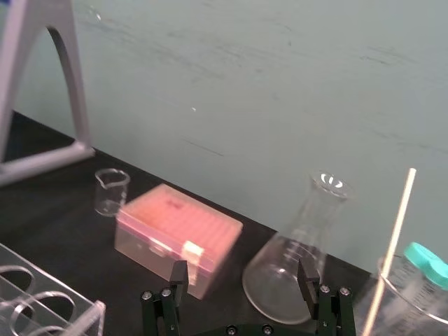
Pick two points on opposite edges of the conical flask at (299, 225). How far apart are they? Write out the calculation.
True size ≈ 15.6 cm
Opposite edges: (269, 317), (317, 172)
Size in the image = √((317 - 269)² + (317 - 172)²) = 153 px
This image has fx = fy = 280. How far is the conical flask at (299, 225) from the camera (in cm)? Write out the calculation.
Depth = focal length · true size / size in the image = 280 · 15.6 / 153 = 28.5 cm
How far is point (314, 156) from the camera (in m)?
0.631
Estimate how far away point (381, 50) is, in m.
0.521
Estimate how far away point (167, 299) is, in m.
0.143
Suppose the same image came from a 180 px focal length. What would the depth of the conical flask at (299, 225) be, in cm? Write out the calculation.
Depth = focal length · true size / size in the image = 180 · 15.6 / 153 = 18.4 cm
